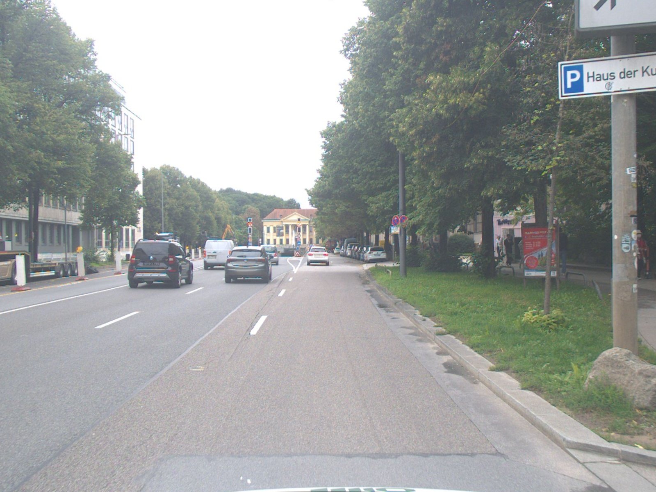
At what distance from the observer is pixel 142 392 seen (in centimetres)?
693

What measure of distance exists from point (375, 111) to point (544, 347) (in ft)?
51.0

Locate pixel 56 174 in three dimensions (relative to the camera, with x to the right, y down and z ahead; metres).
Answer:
(-15.73, -3.94, 38.34)

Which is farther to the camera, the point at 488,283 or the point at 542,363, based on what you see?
the point at 488,283

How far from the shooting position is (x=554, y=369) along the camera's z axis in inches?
283

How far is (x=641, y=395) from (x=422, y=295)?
11.4 meters

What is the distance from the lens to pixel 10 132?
100 ft

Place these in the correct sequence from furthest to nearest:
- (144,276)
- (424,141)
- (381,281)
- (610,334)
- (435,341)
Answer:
(381,281), (144,276), (424,141), (435,341), (610,334)

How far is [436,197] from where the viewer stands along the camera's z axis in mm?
19619

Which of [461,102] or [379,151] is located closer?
[461,102]

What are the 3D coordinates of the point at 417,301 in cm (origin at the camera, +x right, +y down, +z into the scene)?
(215, 127, 1578)

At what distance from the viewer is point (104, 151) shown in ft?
146

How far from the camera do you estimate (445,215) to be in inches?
786

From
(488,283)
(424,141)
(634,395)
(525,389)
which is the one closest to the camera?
(634,395)

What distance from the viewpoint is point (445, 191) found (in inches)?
703

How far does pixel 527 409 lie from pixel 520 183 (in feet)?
29.6

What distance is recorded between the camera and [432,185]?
19456 millimetres

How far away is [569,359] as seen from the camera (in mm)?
7641

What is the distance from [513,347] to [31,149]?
32.9 m

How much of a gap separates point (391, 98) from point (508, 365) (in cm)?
1761

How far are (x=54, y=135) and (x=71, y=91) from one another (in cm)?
846

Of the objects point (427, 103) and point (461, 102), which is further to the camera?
point (427, 103)

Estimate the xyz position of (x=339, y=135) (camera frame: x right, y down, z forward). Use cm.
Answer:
(56, -526, 3295)
